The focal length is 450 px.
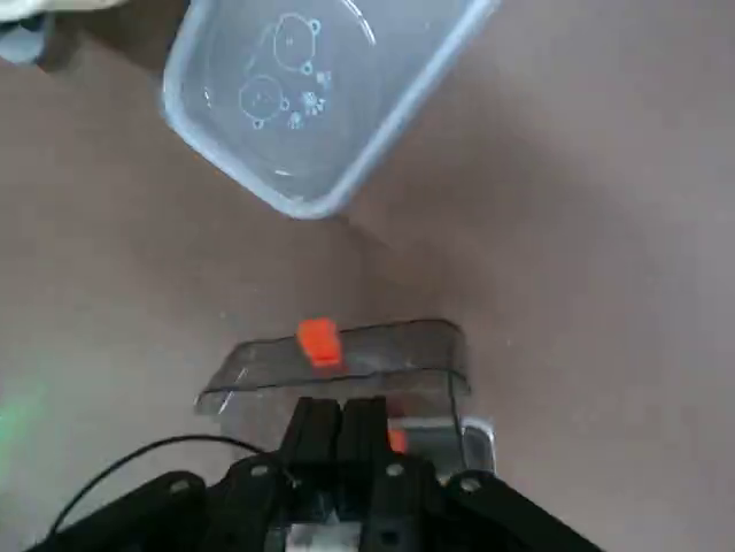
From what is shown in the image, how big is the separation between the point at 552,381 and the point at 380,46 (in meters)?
0.224

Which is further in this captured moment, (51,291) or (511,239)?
(51,291)

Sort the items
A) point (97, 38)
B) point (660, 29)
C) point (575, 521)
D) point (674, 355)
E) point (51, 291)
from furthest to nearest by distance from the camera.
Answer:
point (575, 521) > point (51, 291) > point (674, 355) > point (97, 38) > point (660, 29)

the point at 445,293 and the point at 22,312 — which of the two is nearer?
the point at 445,293

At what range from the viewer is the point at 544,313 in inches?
10.40

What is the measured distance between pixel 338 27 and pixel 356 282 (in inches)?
5.43

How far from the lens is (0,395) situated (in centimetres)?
38.9

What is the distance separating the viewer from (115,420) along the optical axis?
382 mm

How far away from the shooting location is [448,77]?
0.211m

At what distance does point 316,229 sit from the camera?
10.30 inches

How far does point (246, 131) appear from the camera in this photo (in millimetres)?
238

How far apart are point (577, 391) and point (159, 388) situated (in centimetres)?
31.0

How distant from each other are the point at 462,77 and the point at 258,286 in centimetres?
17.2

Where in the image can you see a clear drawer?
(269, 368)

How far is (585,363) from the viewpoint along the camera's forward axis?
27.7 cm

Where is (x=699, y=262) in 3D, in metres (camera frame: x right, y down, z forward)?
(0.175, -0.010, 0.234)

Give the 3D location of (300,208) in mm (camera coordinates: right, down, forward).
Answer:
(-40, -41, 254)

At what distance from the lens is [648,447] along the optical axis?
30.2 cm
